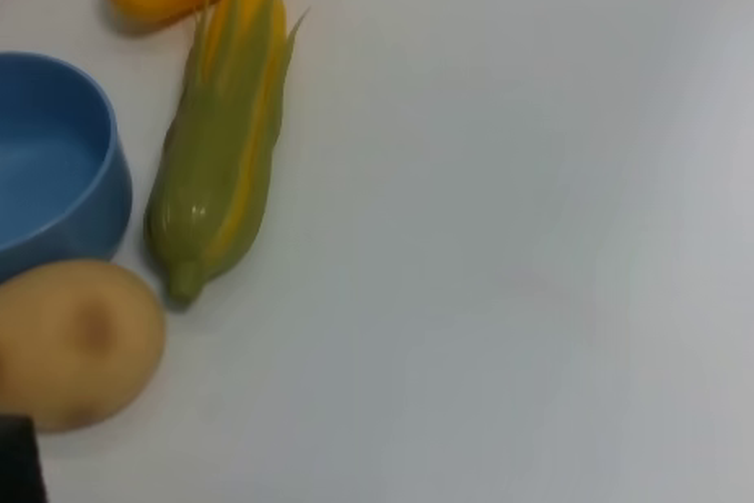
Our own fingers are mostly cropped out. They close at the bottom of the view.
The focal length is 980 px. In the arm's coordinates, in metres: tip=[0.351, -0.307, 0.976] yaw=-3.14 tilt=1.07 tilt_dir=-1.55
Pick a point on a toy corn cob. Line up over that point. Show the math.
Toy corn cob: at (222, 142)
Where the gripper would land: below the picture
Offset right in the picture ≈ -0.102 m
Offset up in the picture ≈ 0.257 m
Picture right, in the arm's axes = (cos(yaw), sin(yaw)) = (cos(-3.14), sin(-3.14)) = (-1.000, -0.002)
Picture up, in the arm's axes = (-sin(yaw), cos(yaw)) = (0.002, -1.000)
Move = offset right × picture right + offset up × picture up = -0.102 × (-1.000, -0.002) + 0.257 × (0.002, -1.000) = (0.103, -0.257) m
Goal = tip + move = (0.351, -0.307) + (0.103, -0.257) = (0.454, -0.564) m
Length of the move = √(0.103² + (-0.257)²) = 0.277 m
Lined up to begin with (within 0.02 m)? 0.277 ≥ 0.02, so no
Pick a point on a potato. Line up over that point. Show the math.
Potato: at (61, 342)
Where the gripper would land: below the picture
Offset right in the picture ≈ -0.144 m
Offset up in the picture ≈ 0.146 m
Picture right, in the arm's axes = (cos(yaw), sin(yaw)) = (cos(-3.14), sin(-3.14)) = (-1.000, -0.002)
Picture up, in the arm's axes = (-sin(yaw), cos(yaw)) = (0.002, -1.000)
Move = offset right × picture right + offset up × picture up = -0.144 × (-1.000, -0.002) + 0.146 × (0.002, -1.000) = (0.144, -0.146) m
Goal = tip + move = (0.351, -0.307) + (0.144, -0.146) = (0.495, -0.453) m
Length of the move = √(0.144² + (-0.146)²) = 0.205 m
Lined up to begin with (within 0.02 m)? 0.205 ≥ 0.02, so no
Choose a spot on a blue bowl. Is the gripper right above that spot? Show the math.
Blue bowl: at (7, 174)
Where the gripper would land: below the picture
Offset right in the picture ≈ -0.212 m
Offset up in the picture ≈ 0.270 m
Picture right, in the arm's axes = (cos(yaw), sin(yaw)) = (cos(-3.14), sin(-3.14)) = (-1.000, -0.002)
Picture up, in the arm's axes = (-sin(yaw), cos(yaw)) = (0.002, -1.000)
Move = offset right × picture right + offset up × picture up = -0.212 × (-1.000, -0.002) + 0.270 × (0.002, -1.000) = (0.213, -0.270) m
Goal = tip + move = (0.351, -0.307) + (0.213, -0.270) = (0.564, -0.577) m
Length of the move = √(0.213² + (-0.270)²) = 0.344 m
Lined up (within 0.02 m)? 0.344 ≥ 0.02, so no
